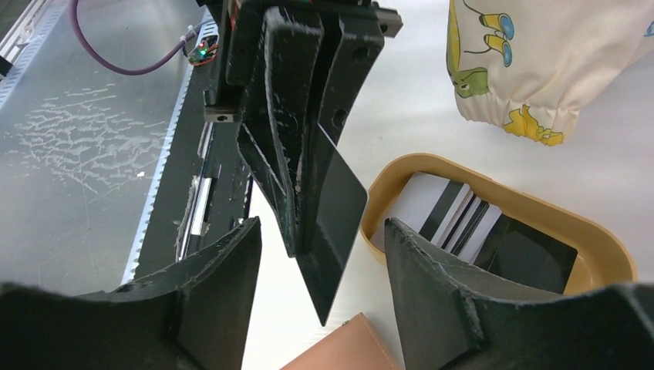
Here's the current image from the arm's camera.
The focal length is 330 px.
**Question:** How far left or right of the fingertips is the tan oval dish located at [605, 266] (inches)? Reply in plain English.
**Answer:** Measured sideways from the fingers, the position of the tan oval dish located at [605, 266] is 8.2 inches right.

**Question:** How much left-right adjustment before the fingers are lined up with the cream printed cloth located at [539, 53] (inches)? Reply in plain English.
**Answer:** The arm's lateral step to align the jaws with the cream printed cloth located at [539, 53] is 4.1 inches right.

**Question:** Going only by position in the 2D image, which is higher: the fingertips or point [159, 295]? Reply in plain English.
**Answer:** The fingertips are higher in the 2D image.

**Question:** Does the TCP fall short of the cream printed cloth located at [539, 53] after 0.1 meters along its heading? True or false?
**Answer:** false

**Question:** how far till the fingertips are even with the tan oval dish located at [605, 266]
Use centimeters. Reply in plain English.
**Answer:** In the pointing direction, the distance still to close between the jaws and the tan oval dish located at [605, 266] is 2.6 centimeters.

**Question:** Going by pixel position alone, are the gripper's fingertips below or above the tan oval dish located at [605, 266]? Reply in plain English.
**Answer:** The gripper's fingertips appear above the tan oval dish located at [605, 266] in the camera image.

